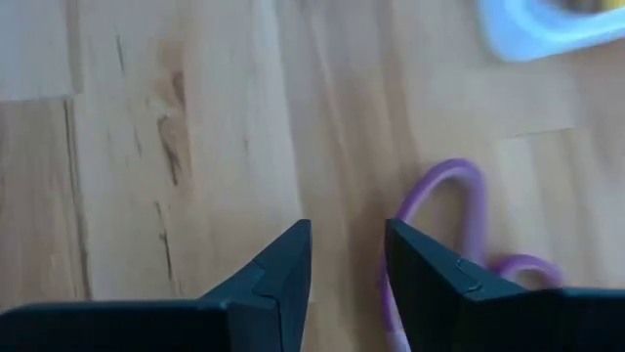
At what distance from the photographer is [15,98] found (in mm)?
138

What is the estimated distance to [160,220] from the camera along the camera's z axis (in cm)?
13.2

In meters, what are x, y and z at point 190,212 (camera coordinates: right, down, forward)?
(-0.053, 0.015, 0.133)

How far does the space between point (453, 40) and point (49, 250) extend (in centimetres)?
19.8

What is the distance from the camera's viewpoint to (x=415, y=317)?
0.256ft

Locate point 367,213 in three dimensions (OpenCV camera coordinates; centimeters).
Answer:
(2.1, 1.6, 13.4)

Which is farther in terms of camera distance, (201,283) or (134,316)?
(201,283)

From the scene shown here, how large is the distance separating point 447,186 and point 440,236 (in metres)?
0.021

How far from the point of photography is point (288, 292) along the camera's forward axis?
67mm

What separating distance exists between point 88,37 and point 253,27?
2.96 inches

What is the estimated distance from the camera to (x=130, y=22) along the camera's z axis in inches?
5.67

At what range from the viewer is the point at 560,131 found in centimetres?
14.0

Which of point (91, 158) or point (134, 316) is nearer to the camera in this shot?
point (134, 316)

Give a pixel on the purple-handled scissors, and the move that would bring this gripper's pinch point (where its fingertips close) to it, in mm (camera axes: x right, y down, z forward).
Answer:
(444, 230), offset (43, 4, 24)

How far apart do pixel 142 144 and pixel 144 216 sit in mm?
31

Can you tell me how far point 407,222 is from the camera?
13.2cm

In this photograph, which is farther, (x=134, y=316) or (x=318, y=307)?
(x=318, y=307)

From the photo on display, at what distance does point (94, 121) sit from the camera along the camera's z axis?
0.138m
